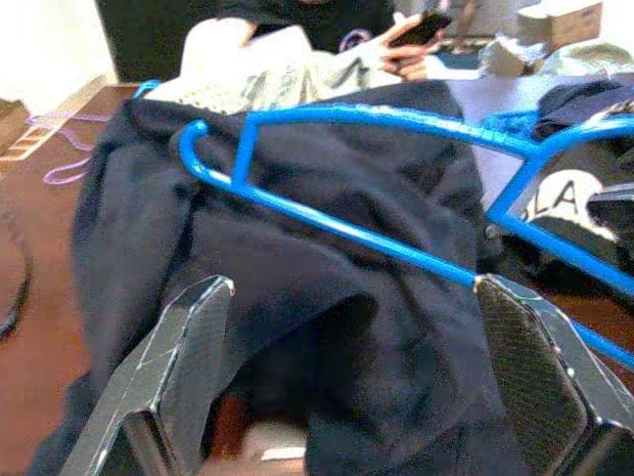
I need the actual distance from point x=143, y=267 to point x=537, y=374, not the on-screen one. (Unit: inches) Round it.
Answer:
7
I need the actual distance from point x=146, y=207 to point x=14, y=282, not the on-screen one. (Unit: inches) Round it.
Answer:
9
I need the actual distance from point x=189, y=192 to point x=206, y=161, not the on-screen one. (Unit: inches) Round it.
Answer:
1
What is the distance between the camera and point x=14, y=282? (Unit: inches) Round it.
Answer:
14
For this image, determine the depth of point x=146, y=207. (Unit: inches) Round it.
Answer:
8
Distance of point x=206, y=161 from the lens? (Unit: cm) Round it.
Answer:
23
